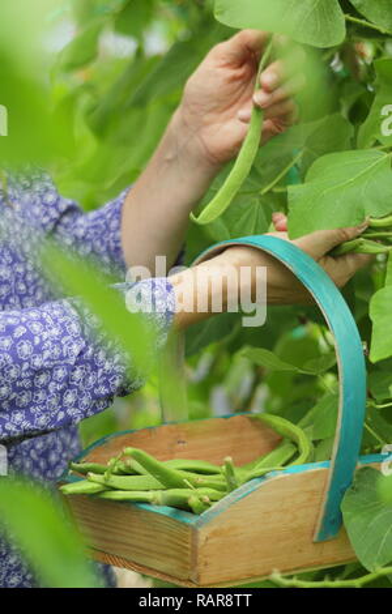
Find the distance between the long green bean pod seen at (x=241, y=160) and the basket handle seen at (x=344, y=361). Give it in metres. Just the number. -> 0.24
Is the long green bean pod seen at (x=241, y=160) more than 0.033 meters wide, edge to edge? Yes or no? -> No
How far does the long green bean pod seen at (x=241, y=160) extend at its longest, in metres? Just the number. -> 0.19
